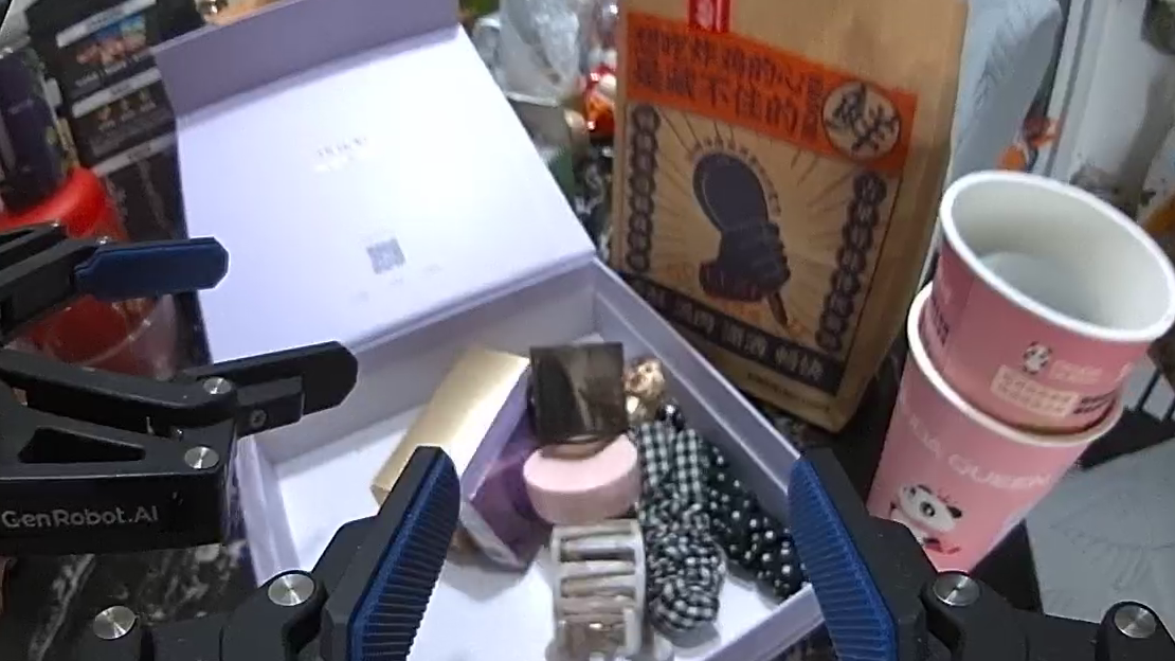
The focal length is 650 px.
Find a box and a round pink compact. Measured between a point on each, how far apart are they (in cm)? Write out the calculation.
Box: at (346, 123), depth ~ 38.4 cm
Round pink compact: at (570, 490), depth ~ 26.0 cm
Gap in the image plane ~ 24.5 cm
Depth gap = 38.4 - 26.0 = 12.4 cm
Distance = sqrt(gap in the image plane**2 + depth gap**2) = sqrt(24.5**2 + 12.4**2) = 27.5 cm
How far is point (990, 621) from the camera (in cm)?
6.8
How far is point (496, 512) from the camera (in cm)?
26.8
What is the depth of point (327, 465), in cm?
32.1
